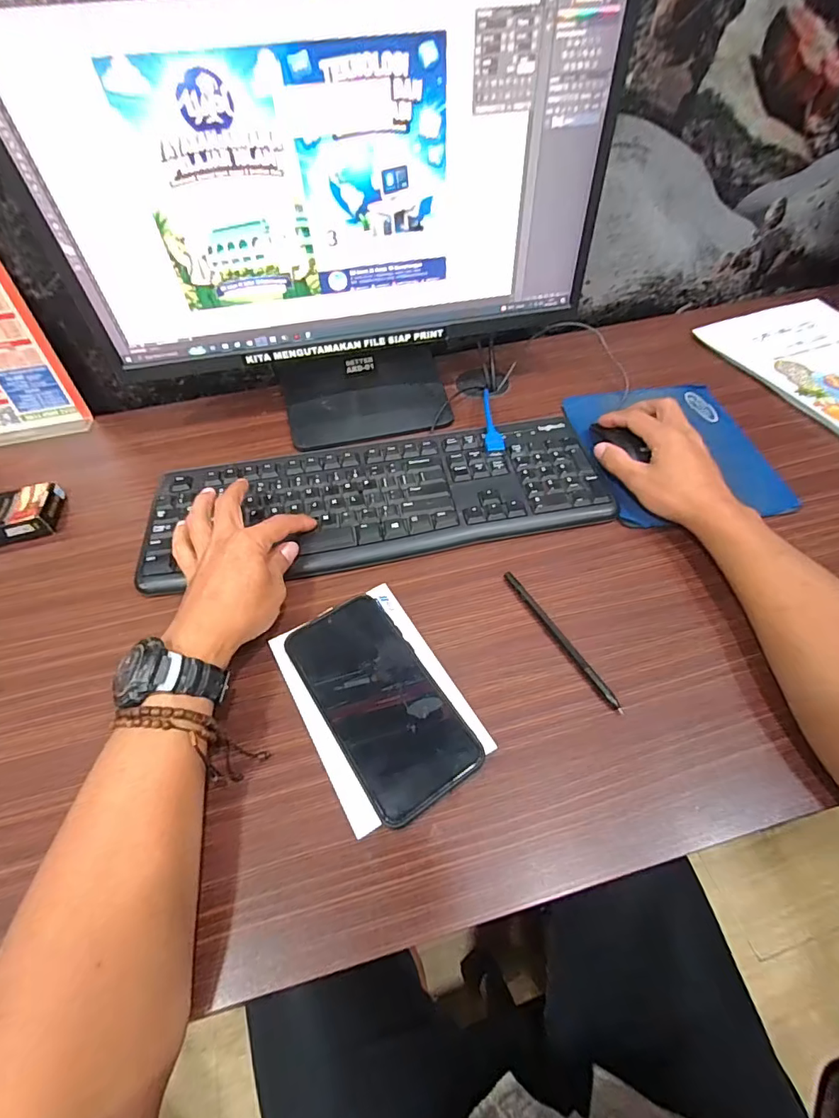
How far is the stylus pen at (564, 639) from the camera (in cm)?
37.8
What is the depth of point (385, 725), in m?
0.340
